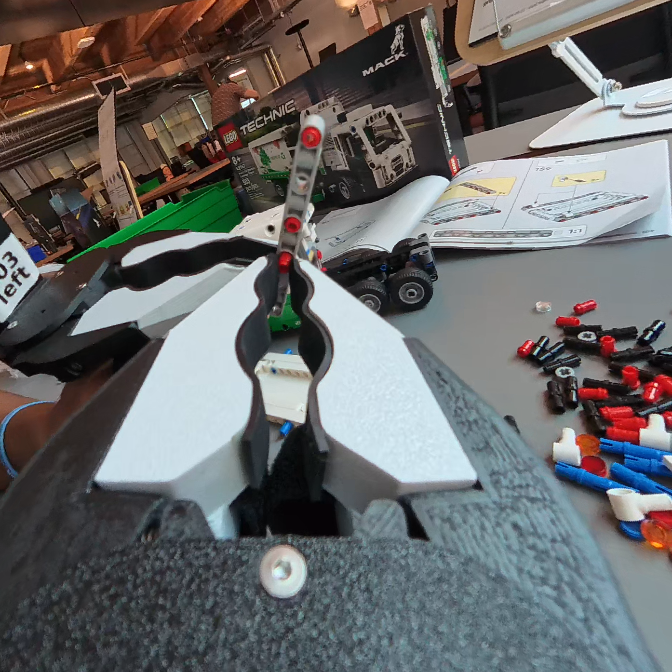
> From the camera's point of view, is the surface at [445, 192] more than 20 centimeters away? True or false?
true
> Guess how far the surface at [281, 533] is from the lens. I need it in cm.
about 17.9 centimeters
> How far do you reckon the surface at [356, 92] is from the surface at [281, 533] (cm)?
about 48.2 centimeters
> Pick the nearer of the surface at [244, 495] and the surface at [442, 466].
the surface at [442, 466]
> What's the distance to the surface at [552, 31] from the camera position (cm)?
about 36.8 centimeters
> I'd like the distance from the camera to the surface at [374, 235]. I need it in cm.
about 39.1 centimeters
